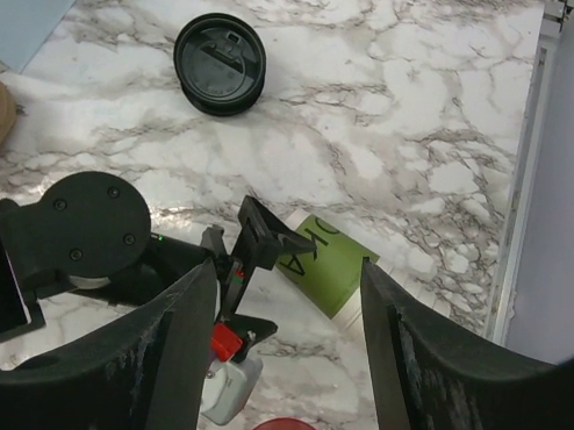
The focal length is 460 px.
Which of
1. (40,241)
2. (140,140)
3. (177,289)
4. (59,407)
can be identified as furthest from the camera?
(140,140)

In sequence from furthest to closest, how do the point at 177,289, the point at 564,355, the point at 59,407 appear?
the point at 564,355, the point at 177,289, the point at 59,407

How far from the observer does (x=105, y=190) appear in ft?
0.823

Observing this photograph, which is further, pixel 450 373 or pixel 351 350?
pixel 351 350

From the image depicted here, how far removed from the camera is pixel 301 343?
49.5cm

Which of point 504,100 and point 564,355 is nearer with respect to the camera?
point 564,355

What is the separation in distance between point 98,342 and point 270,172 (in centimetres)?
43.6

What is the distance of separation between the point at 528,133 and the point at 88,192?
0.503 meters

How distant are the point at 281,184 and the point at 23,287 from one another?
316mm

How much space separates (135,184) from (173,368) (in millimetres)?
437

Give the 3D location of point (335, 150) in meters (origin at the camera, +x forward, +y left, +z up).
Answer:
(0.522, -0.056, 0.074)

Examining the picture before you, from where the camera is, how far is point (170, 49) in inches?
20.83

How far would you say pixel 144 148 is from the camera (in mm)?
514

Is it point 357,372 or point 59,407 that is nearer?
point 59,407

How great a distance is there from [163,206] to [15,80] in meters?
0.219

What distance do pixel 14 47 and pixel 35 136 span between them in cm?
9.4

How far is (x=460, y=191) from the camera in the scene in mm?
522

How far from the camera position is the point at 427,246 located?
512 mm

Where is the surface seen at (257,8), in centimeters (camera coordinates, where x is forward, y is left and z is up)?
(53.9, 3.5, 24.4)

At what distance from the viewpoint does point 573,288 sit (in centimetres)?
45.1

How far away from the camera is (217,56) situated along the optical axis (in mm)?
476

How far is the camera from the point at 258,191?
513 mm

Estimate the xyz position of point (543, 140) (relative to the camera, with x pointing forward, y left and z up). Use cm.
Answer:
(55.0, -31.8, 9.3)
